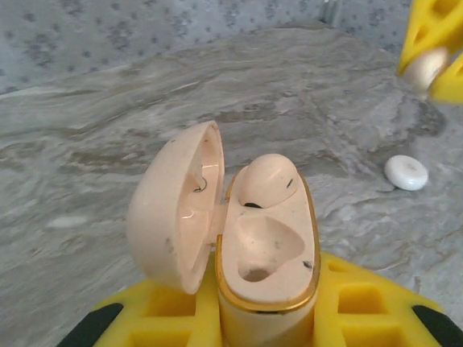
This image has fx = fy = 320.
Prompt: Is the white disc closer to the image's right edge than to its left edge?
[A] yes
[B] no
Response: A

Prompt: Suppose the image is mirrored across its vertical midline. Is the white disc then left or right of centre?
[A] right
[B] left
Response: B

